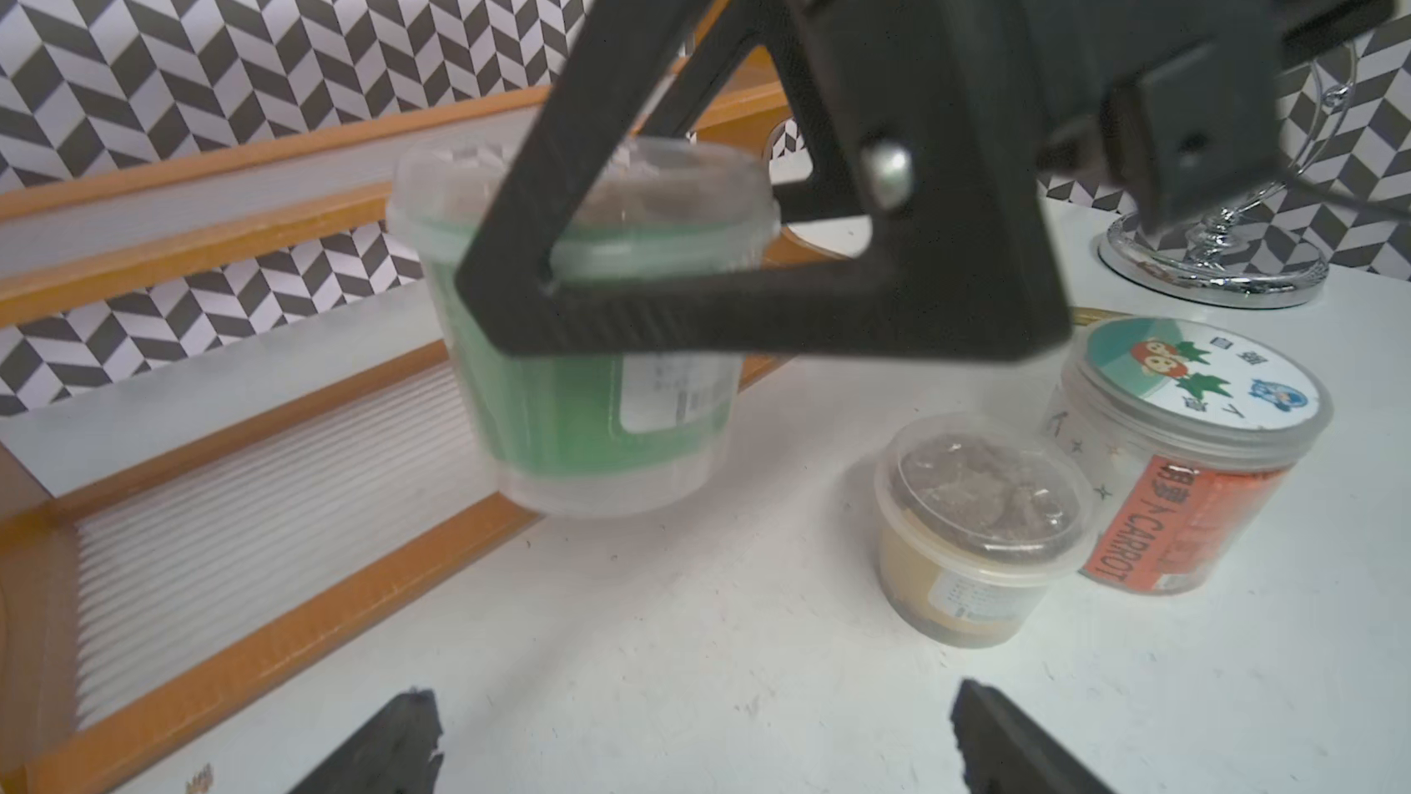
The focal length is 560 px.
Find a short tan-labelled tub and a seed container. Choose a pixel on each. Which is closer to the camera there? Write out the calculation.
Short tan-labelled tub: at (980, 532), depth ~ 20.3 cm
Seed container: at (591, 411), depth ~ 11.5 cm
Compare the depths: 11.5 < 20.3
Answer: seed container
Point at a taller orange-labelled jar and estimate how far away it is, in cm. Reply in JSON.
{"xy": [1187, 454], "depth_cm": 20.7}
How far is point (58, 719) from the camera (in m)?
0.213
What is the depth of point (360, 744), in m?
0.077
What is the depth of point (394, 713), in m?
0.084
